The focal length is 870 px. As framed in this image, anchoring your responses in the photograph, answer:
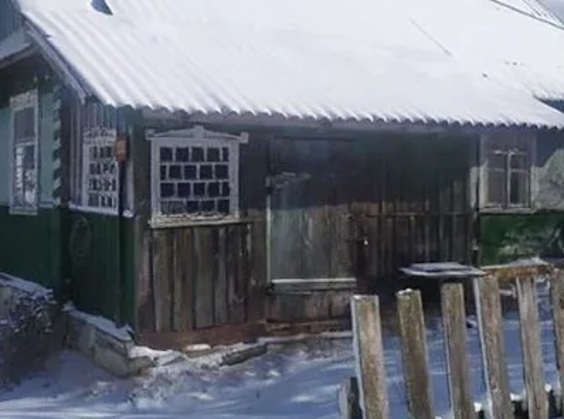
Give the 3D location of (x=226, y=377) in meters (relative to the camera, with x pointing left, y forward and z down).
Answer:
(0.57, 8.82, 1.69)

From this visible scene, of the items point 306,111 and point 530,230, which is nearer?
point 306,111

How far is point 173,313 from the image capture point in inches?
351

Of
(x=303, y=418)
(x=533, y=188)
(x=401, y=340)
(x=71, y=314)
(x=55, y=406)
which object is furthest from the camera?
(x=533, y=188)

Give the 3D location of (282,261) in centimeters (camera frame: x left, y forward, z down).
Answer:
(0, 986, 58)

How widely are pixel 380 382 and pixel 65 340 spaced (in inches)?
308

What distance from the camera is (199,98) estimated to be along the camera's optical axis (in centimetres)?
832

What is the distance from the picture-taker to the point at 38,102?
10.8 m

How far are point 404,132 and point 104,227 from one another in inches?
149

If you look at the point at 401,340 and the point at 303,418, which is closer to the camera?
the point at 401,340

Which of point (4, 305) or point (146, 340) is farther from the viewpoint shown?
point (4, 305)

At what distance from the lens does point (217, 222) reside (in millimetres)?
9230

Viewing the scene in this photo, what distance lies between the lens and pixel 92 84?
25.3 feet

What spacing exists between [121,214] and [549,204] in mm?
7028

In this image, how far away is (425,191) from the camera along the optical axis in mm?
11130

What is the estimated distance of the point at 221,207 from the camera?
9.31 meters

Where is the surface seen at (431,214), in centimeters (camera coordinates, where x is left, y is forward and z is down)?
(-190, 1121, 6)

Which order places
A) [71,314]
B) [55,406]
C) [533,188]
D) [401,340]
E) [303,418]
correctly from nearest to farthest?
[401,340]
[303,418]
[55,406]
[71,314]
[533,188]

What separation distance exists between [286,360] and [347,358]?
70 centimetres

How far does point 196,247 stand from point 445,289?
20.2ft

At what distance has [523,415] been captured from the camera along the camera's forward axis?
11.4ft

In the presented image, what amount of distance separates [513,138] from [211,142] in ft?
17.0

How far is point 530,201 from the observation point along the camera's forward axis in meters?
12.7
